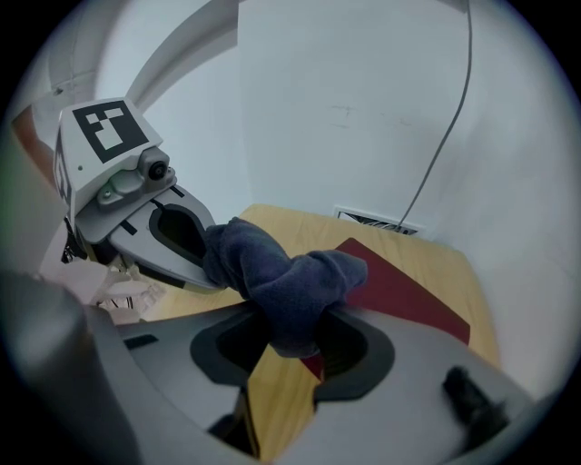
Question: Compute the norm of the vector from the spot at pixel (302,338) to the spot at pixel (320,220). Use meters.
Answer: 0.256

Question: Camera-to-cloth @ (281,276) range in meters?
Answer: 0.086

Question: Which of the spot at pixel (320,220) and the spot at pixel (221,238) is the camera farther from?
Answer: spot at pixel (320,220)

